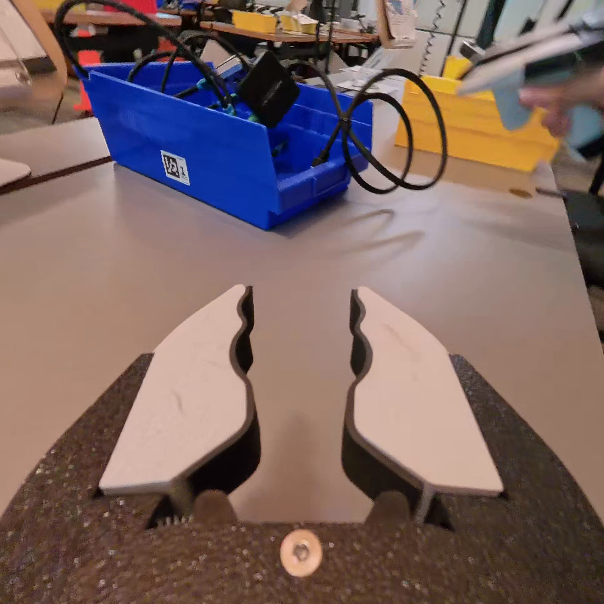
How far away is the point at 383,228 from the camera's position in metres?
0.41

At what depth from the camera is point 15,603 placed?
45 millimetres

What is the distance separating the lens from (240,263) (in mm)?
320

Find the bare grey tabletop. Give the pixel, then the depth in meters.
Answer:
(73,264), 0.292 meters

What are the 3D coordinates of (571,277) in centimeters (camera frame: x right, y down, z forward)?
(28.8, -2.6, 36.4)

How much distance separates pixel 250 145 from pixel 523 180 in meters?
0.53

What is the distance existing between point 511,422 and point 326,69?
2.90 metres

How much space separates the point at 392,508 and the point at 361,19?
19.473 feet

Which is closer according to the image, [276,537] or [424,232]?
[276,537]

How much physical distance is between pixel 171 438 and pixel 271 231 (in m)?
0.32

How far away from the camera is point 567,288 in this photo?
348mm

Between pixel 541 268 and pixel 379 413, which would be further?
pixel 541 268

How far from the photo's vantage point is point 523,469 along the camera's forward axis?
0.205 feet

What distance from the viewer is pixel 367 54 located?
171.77 inches

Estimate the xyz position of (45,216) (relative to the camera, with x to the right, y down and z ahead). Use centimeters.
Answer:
(-25.5, -8.4, 34.5)

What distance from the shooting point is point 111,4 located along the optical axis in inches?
14.77

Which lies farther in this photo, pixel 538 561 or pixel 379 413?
pixel 379 413

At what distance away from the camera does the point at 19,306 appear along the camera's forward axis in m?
0.25
